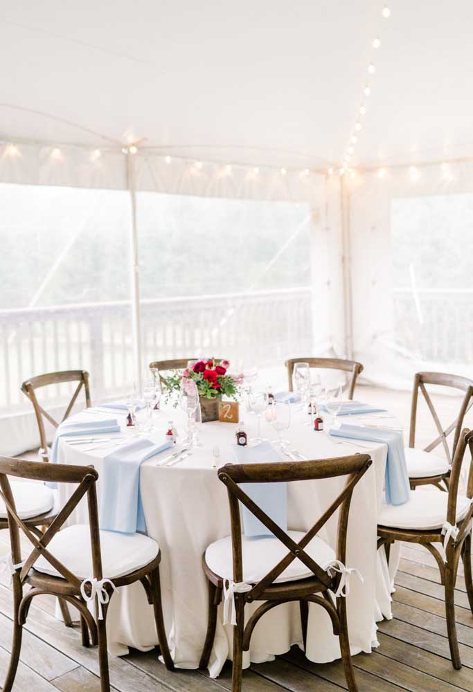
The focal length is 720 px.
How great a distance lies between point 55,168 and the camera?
5.50 m

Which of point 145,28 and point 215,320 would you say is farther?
point 215,320

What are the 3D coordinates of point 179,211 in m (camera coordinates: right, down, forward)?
(-0.69, -1.63, 8.65)

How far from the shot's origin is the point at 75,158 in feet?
18.4

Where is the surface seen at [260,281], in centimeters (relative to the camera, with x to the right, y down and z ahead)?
(31, -84, 945)

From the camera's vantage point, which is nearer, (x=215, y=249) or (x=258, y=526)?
(x=258, y=526)

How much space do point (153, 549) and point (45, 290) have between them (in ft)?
14.2

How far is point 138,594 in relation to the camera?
271 centimetres

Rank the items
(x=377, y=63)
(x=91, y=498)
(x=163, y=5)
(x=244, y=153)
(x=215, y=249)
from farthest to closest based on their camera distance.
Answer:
(x=215, y=249) → (x=244, y=153) → (x=377, y=63) → (x=163, y=5) → (x=91, y=498)

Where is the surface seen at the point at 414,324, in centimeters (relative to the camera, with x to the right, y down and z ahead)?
(193, -24, 777)

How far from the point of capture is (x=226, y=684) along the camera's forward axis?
254 cm

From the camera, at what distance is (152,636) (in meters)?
2.75

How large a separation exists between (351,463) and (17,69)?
10.7 ft

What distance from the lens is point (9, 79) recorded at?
4332 mm

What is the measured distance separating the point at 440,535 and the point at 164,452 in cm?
109

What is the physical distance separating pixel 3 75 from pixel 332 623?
3574 mm

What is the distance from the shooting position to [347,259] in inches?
316

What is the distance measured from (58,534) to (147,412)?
0.72m

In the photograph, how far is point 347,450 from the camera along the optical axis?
275cm

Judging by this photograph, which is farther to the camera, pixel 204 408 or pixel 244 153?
pixel 244 153

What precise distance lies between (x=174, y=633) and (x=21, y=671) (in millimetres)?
581

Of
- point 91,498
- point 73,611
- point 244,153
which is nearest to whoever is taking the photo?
point 91,498

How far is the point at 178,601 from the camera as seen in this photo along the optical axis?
8.71ft
